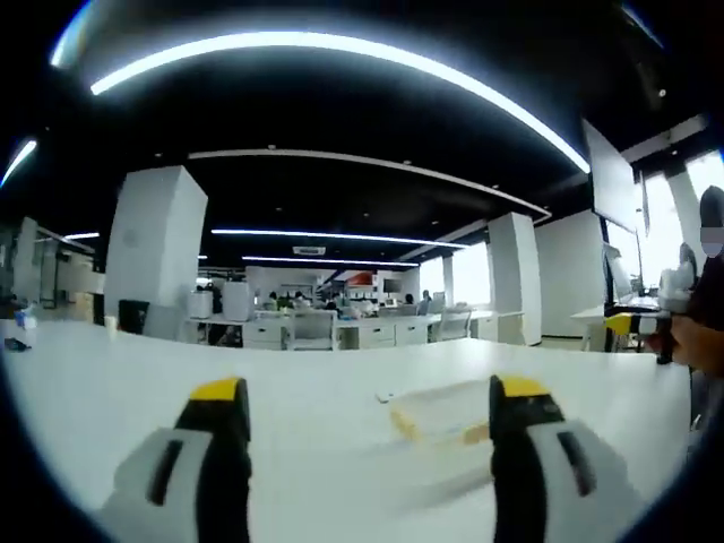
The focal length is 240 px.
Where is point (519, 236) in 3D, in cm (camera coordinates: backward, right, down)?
(-395.8, 303.0, -66.1)

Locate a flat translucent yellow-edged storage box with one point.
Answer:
(444, 410)

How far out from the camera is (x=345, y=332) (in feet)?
9.426

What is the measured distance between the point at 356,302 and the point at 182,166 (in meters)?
4.266

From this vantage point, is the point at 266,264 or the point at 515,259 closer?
the point at 515,259

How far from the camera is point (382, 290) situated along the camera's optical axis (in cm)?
538.6

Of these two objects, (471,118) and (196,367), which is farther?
(471,118)

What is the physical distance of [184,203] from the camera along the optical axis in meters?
2.384

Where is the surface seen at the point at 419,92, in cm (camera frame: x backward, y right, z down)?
(-182.9, 52.6, -176.2)

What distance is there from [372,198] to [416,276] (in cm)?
271.2

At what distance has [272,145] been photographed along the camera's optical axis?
2233 millimetres

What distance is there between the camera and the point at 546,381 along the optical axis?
412mm

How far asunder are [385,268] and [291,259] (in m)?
2.281

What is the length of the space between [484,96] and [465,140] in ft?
3.654

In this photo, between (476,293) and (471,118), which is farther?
(476,293)

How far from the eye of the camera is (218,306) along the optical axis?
7.813 feet

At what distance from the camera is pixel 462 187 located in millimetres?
3530

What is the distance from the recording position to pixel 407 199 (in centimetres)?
401.3
